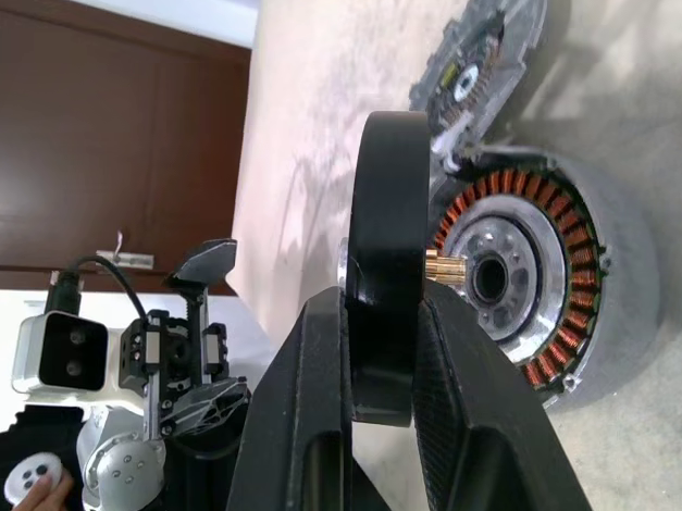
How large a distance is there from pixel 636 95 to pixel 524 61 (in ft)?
0.123

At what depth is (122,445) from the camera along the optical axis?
0.260m

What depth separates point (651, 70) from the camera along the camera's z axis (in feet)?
0.443

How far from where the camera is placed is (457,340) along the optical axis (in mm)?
71

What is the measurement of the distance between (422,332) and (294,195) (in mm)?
388

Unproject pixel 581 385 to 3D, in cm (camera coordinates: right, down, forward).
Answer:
(6.5, 3.5, 11.6)

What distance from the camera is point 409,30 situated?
0.884 feet

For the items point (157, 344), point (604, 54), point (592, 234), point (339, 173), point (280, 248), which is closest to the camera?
point (592, 234)

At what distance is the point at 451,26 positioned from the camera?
0.701 ft

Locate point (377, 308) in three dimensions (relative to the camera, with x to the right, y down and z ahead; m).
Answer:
(0.007, 0.010, 0.084)

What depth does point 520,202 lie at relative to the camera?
141 mm

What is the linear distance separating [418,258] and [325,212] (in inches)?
11.54

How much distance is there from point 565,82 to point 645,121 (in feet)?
0.123

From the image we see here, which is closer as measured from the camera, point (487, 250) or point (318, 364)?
point (318, 364)

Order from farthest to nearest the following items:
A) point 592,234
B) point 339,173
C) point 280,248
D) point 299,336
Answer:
point 280,248
point 339,173
point 592,234
point 299,336

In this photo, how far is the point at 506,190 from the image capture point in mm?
148

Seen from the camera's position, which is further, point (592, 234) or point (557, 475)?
point (592, 234)

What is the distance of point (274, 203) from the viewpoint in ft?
1.719

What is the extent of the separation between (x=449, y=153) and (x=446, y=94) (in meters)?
0.049

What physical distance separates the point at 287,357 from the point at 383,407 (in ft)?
0.107

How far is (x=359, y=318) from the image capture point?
85 millimetres

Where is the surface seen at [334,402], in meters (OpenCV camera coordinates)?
(-0.001, 0.021, 0.062)
